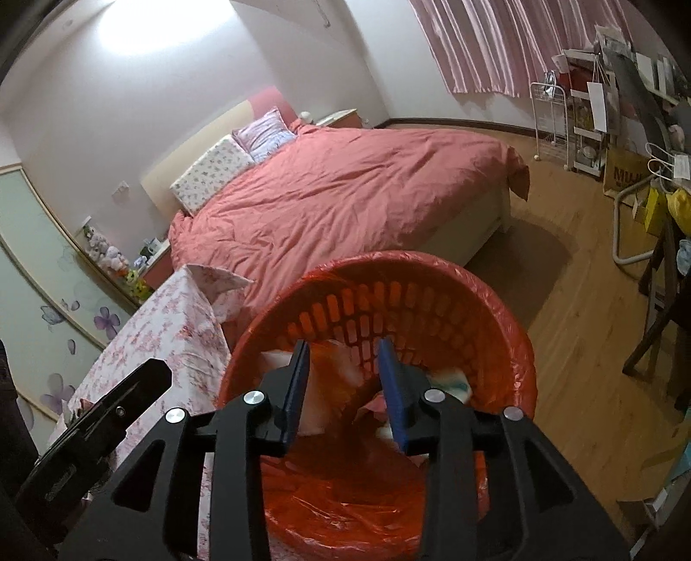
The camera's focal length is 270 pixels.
### Looking from the camera, how much further away is point column 370, row 123 than point column 304, row 289, in feet? No need to be exact.
7 ft

### Point column 198, row 212 is how far from the camera, in feet? No need to be exact.
6 ft

### Can you tell how far point column 499, row 265 is from the camera, in feet? No need to be exact.
3 ft

### For this photo, is point column 368, row 121 or point column 180, row 404 closer to the camera?
point column 180, row 404

### What's the straight distance from point column 368, row 121 over to point column 198, row 212, in feet? No need to be exact.
7 ft

